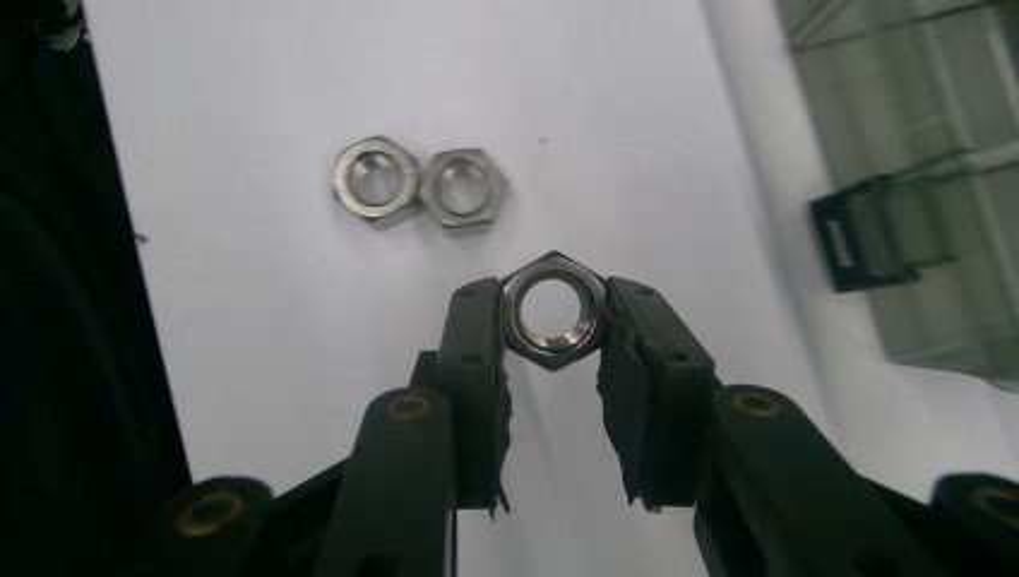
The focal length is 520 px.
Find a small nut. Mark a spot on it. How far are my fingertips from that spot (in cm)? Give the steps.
Where the fingertips would meet: at (550, 318), depth ≈ 11.2 cm
Small nut: at (469, 162), depth ≈ 13.8 cm
Ahead = object depth - fingertip depth = 13.8 - 11.2 = 2.6 cm
Right of the fingertips ≈ -1.9 cm
Down from the fingertips ≈ -4.0 cm
Total distance = sqrt(ahead^2 + right^2 + down^2) = sqrt(2.6^2 + (-1.9)^2 + (-4.0)^2) = 5.1 cm
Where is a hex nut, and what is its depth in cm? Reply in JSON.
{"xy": [553, 352], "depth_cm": 10.5}
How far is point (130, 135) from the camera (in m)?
0.14
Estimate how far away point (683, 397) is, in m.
0.07
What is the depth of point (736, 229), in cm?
14.8
